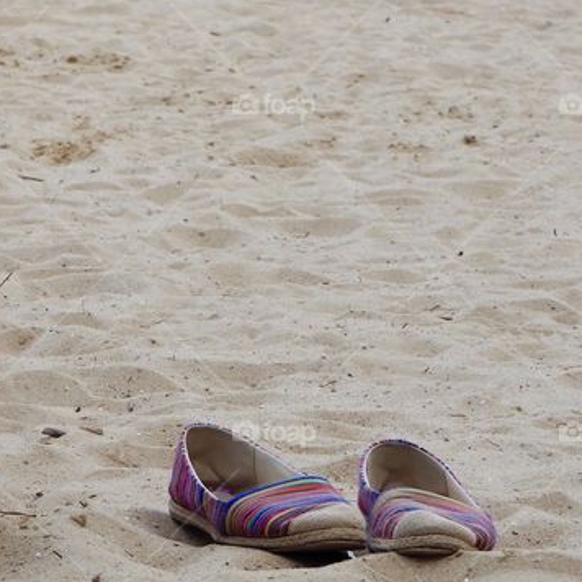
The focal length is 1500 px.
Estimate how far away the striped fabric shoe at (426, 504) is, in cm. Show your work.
Edges: (361, 514), (490, 514)
Physical size parallel to the image plane ≈ 26.9 cm
Size in pixels = 490 - 361 = 129 px
Depth = focal length · physical size / size in pixels = 1500 · 26.9 / 129 = 312.8 cm
